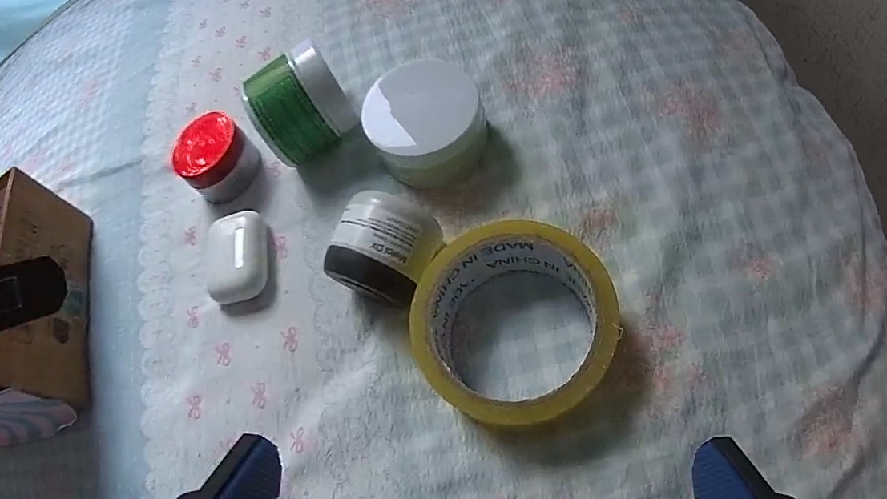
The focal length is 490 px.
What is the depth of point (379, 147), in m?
0.246
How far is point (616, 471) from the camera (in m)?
0.215
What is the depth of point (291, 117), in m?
0.248
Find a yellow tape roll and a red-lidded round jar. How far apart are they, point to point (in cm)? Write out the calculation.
Yellow tape roll: at (501, 247), depth ≈ 22.8 cm
Red-lidded round jar: at (211, 157), depth ≈ 26.4 cm
Offset across the image ≈ 18.9 cm
Depth offset = 26.4 - 22.8 = 3.6 cm
Distance = √(offset across the image² + depth offset²) = √(18.9² + 3.6²) = 19.2 cm
